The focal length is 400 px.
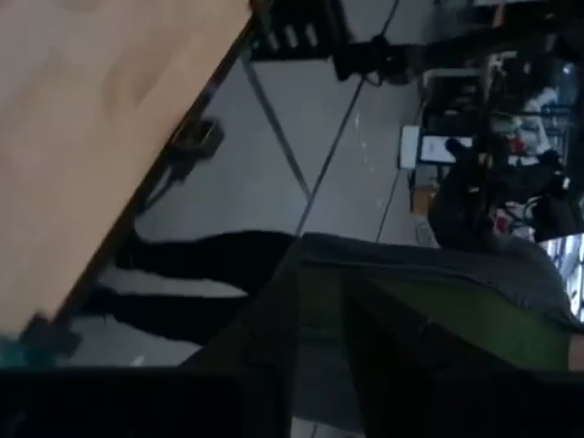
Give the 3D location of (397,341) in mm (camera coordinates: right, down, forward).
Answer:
(17, 20, 66)

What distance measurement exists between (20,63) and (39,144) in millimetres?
67

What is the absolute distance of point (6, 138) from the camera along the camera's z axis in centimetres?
32.3

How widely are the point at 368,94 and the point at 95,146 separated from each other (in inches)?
127.54

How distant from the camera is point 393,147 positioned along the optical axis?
4171 mm

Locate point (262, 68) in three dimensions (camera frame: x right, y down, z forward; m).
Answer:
(-0.158, -0.789, 2.071)

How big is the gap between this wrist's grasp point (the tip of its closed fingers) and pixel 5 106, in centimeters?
34.1

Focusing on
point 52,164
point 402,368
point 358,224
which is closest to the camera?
point 402,368

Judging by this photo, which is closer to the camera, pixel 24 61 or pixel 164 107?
pixel 24 61

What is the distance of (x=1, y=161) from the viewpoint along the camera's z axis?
1.057 feet

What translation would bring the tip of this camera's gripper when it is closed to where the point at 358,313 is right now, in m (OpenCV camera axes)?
(0.007, 0.000, -0.024)

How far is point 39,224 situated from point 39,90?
12.0 cm

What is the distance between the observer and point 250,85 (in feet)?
6.642

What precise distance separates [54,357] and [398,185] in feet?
14.607

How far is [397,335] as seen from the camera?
6.8cm

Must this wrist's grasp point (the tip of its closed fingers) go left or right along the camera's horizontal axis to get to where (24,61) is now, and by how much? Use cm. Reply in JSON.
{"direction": "left", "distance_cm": 23.4}

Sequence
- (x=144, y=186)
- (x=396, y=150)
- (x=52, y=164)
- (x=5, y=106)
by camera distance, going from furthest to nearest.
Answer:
(x=396, y=150)
(x=144, y=186)
(x=52, y=164)
(x=5, y=106)

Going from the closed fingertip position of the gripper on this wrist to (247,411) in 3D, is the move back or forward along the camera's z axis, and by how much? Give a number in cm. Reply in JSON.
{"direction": "back", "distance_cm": 7.2}

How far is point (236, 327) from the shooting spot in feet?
0.232

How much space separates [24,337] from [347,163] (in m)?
2.986

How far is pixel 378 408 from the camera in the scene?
7.5 centimetres

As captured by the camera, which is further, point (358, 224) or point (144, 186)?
point (358, 224)

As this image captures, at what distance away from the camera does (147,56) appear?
17.14 inches

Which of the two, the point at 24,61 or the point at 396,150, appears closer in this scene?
the point at 24,61

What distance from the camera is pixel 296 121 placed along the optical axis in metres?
2.445

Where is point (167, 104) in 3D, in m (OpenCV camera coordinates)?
(-0.150, -0.138, 0.471)

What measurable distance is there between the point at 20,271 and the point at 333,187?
9.144 ft
